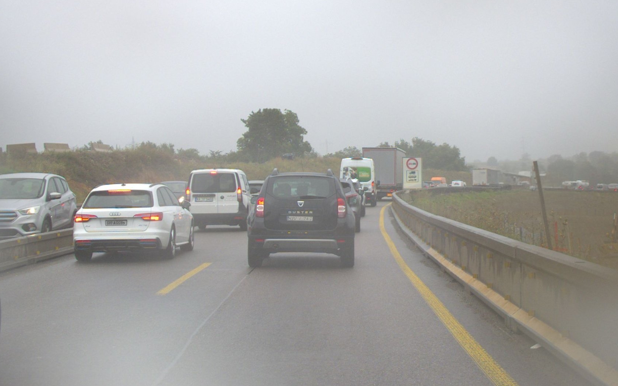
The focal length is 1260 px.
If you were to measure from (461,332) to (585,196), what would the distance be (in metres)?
2.06

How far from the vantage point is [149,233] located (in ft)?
72.3

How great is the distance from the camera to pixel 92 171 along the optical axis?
22.1 meters

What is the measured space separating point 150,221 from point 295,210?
3084mm

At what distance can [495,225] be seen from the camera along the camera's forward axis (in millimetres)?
14269

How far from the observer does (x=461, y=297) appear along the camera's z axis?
561 inches

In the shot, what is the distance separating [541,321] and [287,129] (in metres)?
9.96

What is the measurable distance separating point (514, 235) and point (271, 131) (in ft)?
23.0

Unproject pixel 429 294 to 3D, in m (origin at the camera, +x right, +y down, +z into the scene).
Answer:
(1.37, 1.14, 14.27)

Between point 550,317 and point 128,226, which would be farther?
point 128,226

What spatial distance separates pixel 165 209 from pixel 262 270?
8.38 ft

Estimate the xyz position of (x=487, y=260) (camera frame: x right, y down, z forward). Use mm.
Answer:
(2022, 756, 14291)

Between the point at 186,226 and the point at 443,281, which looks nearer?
the point at 443,281

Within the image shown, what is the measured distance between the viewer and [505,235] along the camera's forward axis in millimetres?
14241

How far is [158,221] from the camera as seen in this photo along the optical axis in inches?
870

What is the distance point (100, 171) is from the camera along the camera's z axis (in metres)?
22.1

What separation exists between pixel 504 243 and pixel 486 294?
61 centimetres

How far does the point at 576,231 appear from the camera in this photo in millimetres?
14091

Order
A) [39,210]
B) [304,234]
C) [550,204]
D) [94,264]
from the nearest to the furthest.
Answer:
[550,204] < [304,234] < [94,264] < [39,210]

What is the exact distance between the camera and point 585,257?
14072mm

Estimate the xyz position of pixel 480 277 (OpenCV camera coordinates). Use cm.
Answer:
(208, 102, 1530)

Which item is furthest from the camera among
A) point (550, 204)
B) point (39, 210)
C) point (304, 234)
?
point (39, 210)
